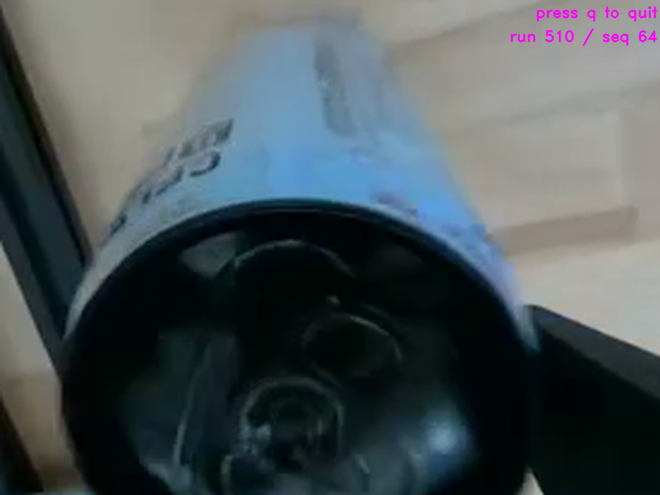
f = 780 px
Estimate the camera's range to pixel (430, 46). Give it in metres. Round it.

0.23 m

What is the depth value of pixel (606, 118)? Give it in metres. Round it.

0.24 m

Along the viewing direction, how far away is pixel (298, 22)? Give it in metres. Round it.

0.23 m

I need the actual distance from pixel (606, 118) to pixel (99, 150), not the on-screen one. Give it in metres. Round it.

0.15 m

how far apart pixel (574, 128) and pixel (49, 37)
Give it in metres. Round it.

0.16 m

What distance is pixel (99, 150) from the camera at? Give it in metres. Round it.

0.24 m

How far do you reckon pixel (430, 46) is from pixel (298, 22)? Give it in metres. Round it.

0.04 m

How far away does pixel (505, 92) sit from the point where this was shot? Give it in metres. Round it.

0.24 m

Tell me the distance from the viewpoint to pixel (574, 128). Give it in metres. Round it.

0.24 m

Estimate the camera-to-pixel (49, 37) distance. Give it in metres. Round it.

0.22 m

